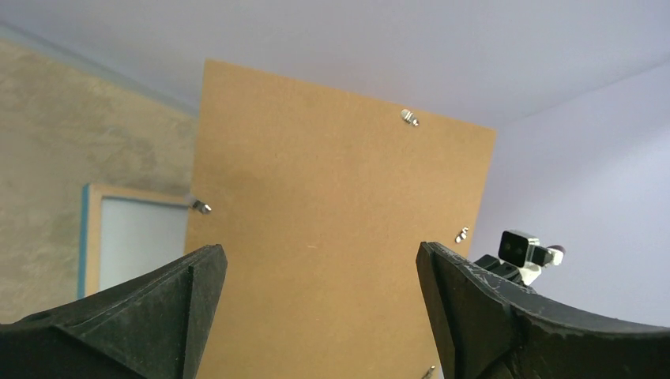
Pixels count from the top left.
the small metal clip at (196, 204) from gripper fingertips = 14.9 centimetres.
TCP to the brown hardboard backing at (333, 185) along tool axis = 12.6 centimetres.
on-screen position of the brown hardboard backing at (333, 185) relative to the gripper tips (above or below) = Above.
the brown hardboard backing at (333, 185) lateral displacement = Right 0.2 centimetres.
